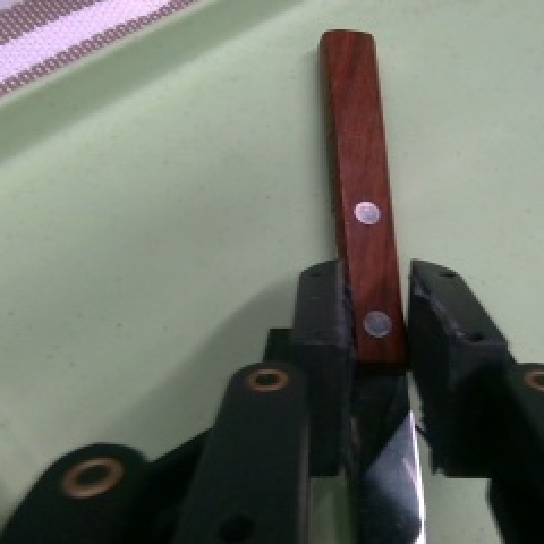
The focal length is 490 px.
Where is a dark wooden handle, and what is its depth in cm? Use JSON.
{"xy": [347, 51], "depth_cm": 12.9}
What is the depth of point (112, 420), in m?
0.101
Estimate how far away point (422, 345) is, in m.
0.086
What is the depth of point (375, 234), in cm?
10.0
